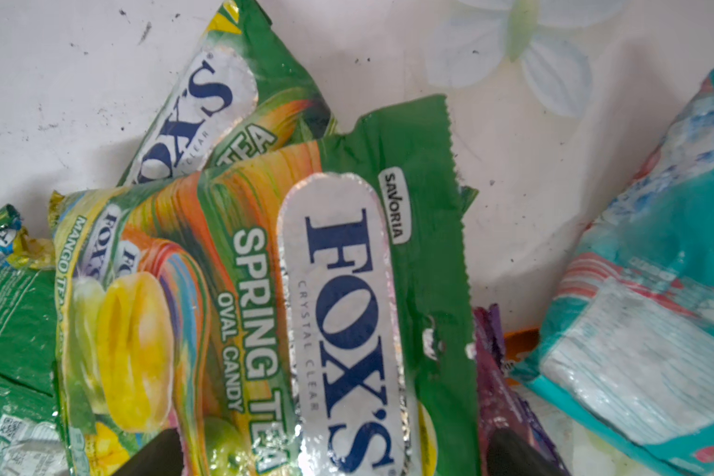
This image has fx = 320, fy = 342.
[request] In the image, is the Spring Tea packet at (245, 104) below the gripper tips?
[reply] No.
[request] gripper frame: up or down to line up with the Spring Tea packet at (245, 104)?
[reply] Up.
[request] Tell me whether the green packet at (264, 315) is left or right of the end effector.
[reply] Left.
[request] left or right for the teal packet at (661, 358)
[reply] Right.
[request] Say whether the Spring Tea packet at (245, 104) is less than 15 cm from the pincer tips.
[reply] Yes.
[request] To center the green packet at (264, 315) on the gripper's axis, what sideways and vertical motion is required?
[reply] 2.4 cm left, 2.8 cm up.
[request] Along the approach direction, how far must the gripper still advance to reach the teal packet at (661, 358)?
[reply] 3.8 cm.
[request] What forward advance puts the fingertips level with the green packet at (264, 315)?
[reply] 2.1 cm.
